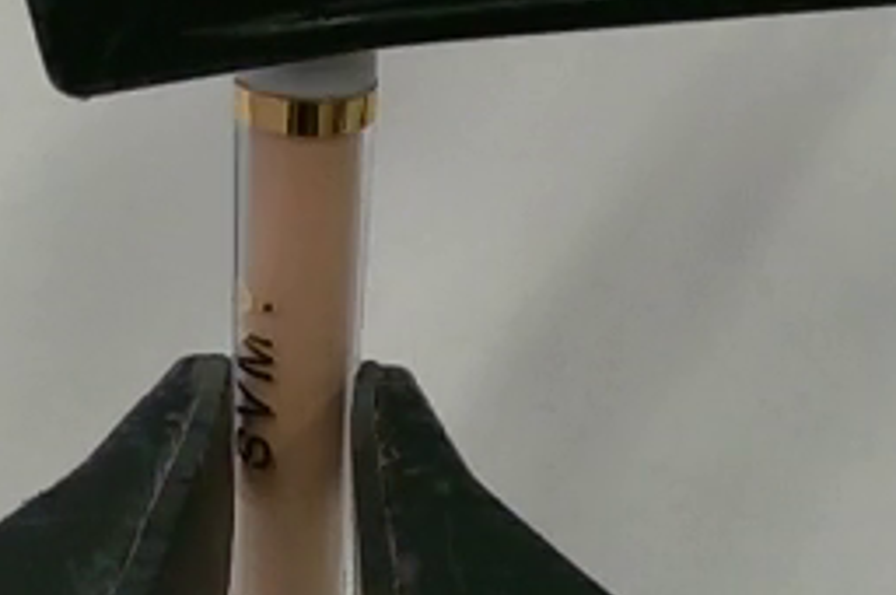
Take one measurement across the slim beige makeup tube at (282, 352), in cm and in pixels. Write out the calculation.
True span ≈ 1.3 cm
Opposite edges: (232, 352), (355, 353)
Apparent span = sqrt((355 - 232)^2 + (353 - 352)^2) = 123 px
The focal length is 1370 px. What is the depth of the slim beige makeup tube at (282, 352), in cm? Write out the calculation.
Distance from the camera = focal length * true span / apparent span = 1370 * 1.3 / 123 = 14.5 cm
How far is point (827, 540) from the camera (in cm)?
40.7
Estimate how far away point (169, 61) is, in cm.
11.2
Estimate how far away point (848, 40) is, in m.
0.509
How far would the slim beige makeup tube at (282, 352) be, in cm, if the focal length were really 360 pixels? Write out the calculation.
Distance from the camera = focal length * true span / apparent span = 360 * 1.3 / 123 = 3.8 cm
